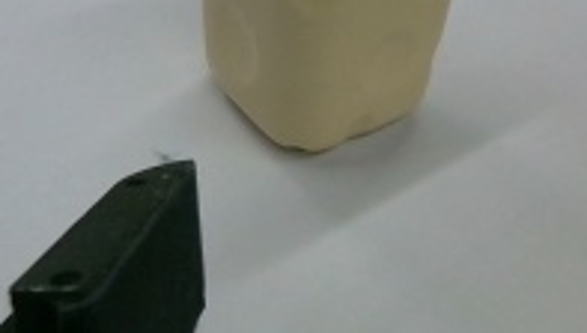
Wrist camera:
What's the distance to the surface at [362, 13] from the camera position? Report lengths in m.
0.225 meters

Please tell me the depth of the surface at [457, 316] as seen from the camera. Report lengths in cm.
22.7 centimeters

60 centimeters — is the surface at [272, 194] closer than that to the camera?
yes

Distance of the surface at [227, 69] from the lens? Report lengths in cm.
27.9 centimeters

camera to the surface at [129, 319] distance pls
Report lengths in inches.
3.0 inches

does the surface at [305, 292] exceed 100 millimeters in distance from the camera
yes

